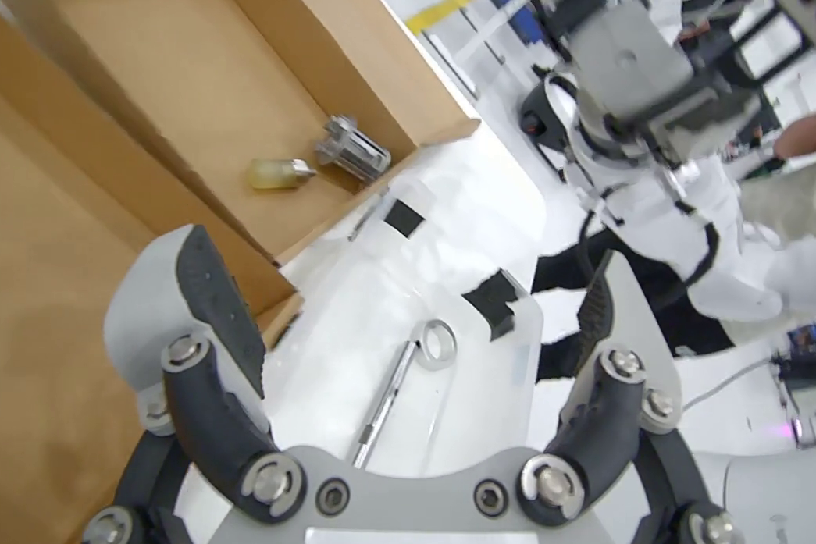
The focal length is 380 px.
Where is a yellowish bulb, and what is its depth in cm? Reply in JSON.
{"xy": [278, 175], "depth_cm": 31.7}
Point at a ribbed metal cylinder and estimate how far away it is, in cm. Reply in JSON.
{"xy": [351, 147], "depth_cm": 35.8}
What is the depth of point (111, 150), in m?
0.22
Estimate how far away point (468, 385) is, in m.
0.40
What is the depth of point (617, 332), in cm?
9.1
